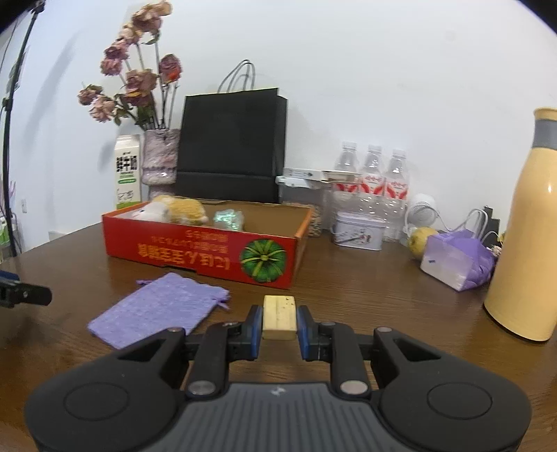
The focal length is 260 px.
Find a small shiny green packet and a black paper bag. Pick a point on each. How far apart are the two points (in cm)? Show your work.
Small shiny green packet: at (228, 219), depth ≈ 49.2 cm
Black paper bag: at (232, 150), depth ≈ 54.2 cm
Offset in the image plane ≈ 16.5 cm
Depth offset = 54.2 − 49.2 = 5.0 cm
Total distance = √(offset in the image plane² + depth offset²) = √(16.5² + 5.0²) = 17.2 cm
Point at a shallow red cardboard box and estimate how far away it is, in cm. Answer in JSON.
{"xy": [205, 249], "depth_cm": 32.8}
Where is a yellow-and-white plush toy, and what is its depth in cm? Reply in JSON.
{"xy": [178, 210], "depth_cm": 40.6}
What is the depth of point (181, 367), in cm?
7.7
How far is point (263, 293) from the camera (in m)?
0.315
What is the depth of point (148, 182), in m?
0.589
